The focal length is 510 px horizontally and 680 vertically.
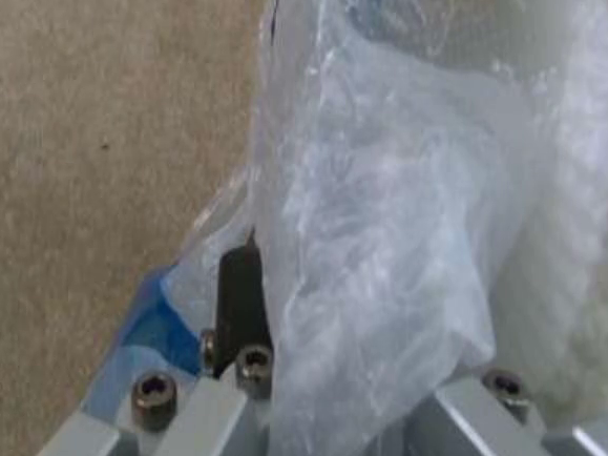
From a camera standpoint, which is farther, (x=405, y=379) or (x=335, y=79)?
(x=335, y=79)

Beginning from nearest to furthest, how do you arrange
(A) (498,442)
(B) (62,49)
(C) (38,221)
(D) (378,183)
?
(A) (498,442), (D) (378,183), (C) (38,221), (B) (62,49)

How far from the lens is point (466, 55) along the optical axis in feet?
0.420

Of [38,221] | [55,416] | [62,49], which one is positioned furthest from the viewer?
[62,49]

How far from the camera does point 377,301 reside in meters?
0.094

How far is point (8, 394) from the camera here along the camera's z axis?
31.6cm

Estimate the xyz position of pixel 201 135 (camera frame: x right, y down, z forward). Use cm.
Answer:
(-9.2, -6.2, 45.1)

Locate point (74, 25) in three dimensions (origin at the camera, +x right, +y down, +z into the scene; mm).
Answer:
(-211, -139, 453)

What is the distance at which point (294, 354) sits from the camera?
3.67 inches

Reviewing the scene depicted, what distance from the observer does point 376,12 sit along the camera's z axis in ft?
0.388

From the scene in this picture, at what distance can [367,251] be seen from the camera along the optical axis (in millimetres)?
98

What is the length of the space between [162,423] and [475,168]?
7.0 cm

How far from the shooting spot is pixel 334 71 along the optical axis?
11.3 cm

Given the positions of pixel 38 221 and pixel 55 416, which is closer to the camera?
pixel 55 416

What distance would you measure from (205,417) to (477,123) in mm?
74

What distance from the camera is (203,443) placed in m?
0.077

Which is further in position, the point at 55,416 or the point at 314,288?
the point at 55,416

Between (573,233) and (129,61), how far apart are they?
0.413 meters

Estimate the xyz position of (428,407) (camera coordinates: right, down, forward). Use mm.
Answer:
(21, 23, 92)

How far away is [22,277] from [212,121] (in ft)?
0.628

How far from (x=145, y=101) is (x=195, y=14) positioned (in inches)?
4.08

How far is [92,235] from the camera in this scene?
37.9 centimetres
